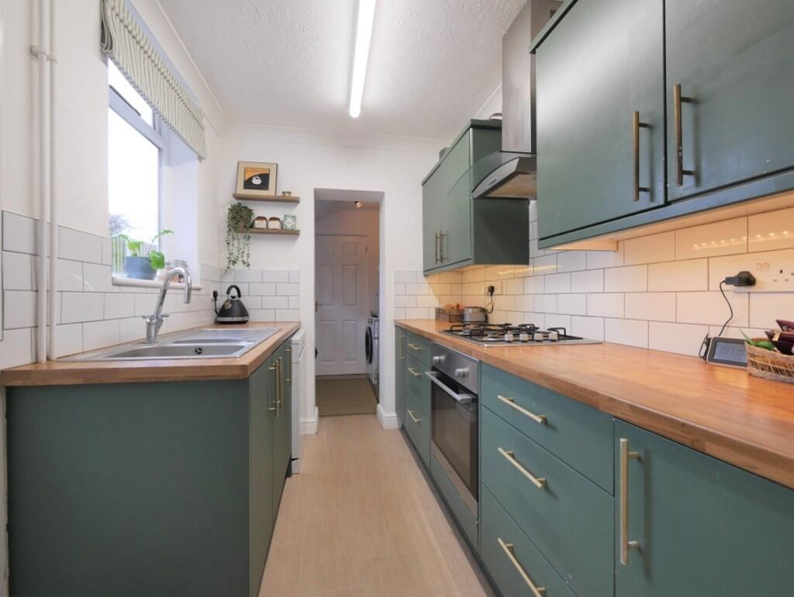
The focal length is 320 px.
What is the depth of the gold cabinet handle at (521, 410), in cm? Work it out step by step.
Edges: (497, 396), (546, 422)
Actual span ~ 15.7 cm
Apparent span = sqrt((546 - 497)**2 + (422 - 396)**2) = 55 px
Depth = focal length * actual span / apparent span = 320 * 15.7 / 55 = 91.3 cm
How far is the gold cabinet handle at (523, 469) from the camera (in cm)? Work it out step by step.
Edges: (497, 448), (545, 487)
Actual span ~ 17.4 cm
Apparent span = sqrt((545 - 497)**2 + (487 - 448)**2) = 62 px
Depth = focal length * actual span / apparent span = 320 * 17.4 / 62 = 89.8 cm
